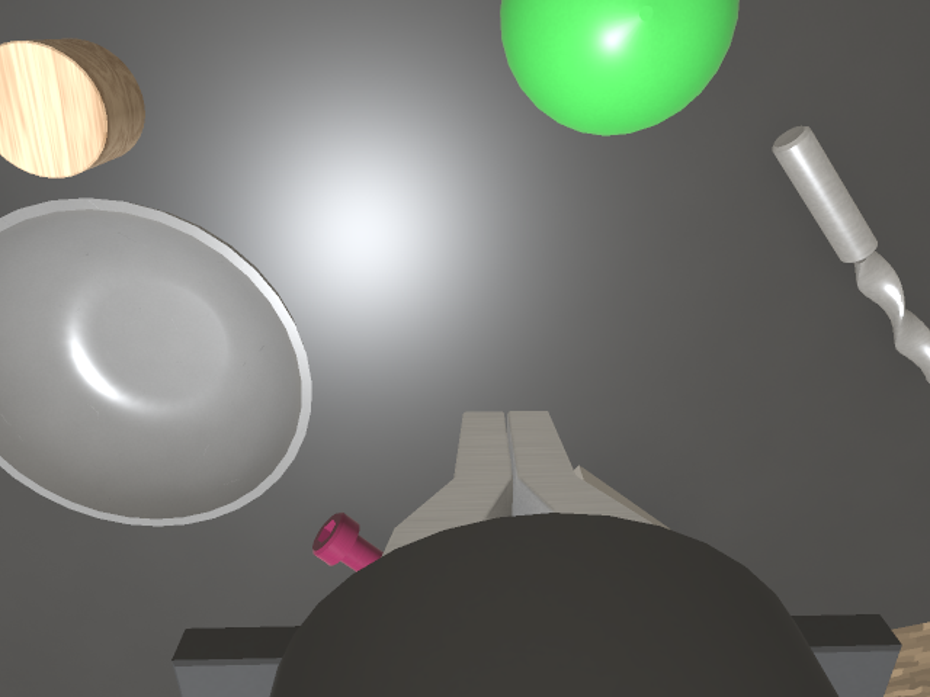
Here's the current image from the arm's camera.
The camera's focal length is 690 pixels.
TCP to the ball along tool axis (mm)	42
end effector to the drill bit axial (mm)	86
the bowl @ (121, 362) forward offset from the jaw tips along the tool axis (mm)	92
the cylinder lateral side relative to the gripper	left
